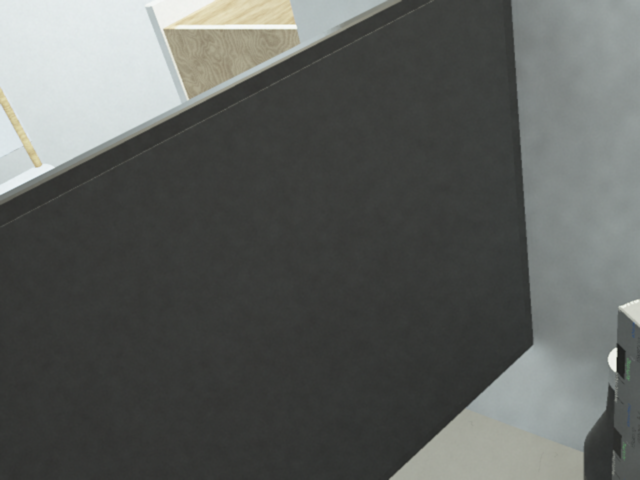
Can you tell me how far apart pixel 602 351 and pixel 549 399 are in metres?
0.095

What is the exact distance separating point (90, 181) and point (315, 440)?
0.234 metres

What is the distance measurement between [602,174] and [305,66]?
0.233 metres

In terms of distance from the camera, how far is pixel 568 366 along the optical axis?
0.567 metres

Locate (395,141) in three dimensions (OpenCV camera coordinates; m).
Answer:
(0.044, -0.057, 0.379)

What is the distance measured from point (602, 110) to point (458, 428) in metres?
0.383

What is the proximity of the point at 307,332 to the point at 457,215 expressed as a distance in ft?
0.438

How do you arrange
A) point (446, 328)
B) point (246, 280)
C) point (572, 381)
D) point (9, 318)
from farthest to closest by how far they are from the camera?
point (572, 381), point (446, 328), point (246, 280), point (9, 318)

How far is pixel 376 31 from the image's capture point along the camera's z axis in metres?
0.343

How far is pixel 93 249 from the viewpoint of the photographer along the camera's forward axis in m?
0.284

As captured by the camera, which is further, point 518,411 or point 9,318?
point 518,411

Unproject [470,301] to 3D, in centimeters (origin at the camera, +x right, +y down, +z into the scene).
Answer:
(11.1, 4.5, 48.4)

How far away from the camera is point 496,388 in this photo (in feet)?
2.111

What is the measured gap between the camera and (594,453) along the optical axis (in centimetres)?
45.6

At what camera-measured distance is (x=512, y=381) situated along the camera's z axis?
623 mm

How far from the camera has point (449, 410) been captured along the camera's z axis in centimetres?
51.6

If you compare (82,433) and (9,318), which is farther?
(82,433)

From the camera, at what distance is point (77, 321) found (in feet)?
0.955

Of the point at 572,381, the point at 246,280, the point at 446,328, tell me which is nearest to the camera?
the point at 246,280

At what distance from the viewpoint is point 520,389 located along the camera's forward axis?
0.623 m

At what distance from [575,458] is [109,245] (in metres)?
0.513

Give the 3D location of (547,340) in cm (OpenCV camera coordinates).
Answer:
(19.6, 8.6, 56.3)

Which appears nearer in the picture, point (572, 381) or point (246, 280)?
point (246, 280)
